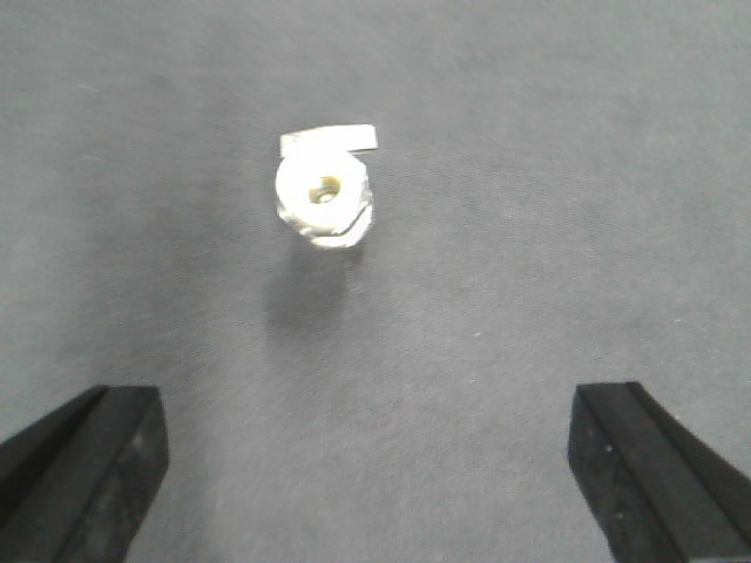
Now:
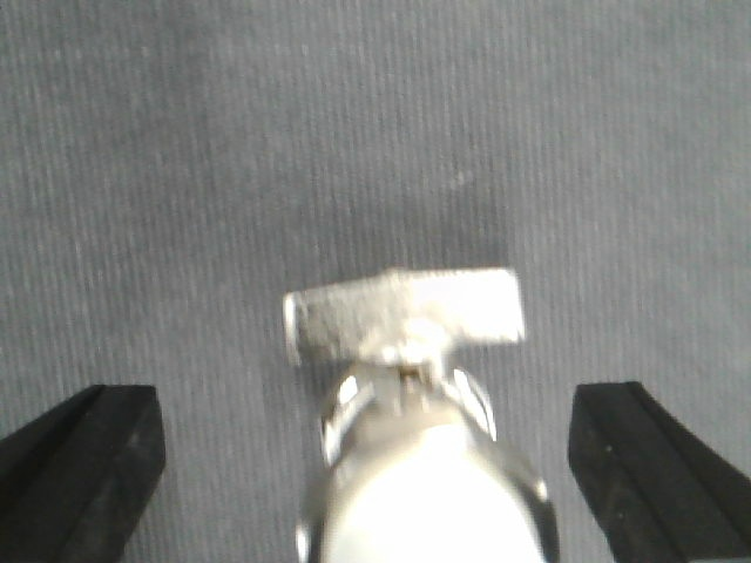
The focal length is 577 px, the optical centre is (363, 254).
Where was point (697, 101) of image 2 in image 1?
[490, 78]
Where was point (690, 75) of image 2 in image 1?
[486, 68]
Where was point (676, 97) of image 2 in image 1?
[480, 77]
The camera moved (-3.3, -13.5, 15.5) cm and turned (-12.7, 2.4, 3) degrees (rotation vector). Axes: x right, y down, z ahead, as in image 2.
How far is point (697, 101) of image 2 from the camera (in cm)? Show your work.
In image 1: (490, 78)
Lens distortion: small
With the camera's turn undone = (490, 78) rotated by (12.7, -2.4, -3) degrees = (463, -79)
Shift in x = 463 - 697 = -234 px
Pixels from centre = 463 - 363 = 100 px
Depth = (focal length * move right - pixels from centre * move ahead) / shift = (577 * (-3.3) - 100 * 15.5) / (-234) = (-1904.1 - 1550) / (-234) = -3454.1 / (-234) = 14.8 cm
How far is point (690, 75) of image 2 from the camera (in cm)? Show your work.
In image 1: (486, 68)
Lens distortion: small
With the camera's turn undone = (486, 68) rotated by (12.7, -2.4, -3) degrees = (458, -91)
Shift in x = 458 - 690 = -232 px
Pixels from centre = 458 - 363 = 95 px
Depth = (focal length * move right - pixels from centre * move ahead) / shift = (577 * (-3.3) - 95 * 15.5) / (-232) = (-1904.1 - 1472.5) / (-232) = -3376.6 / (-232) = 14.6 cm
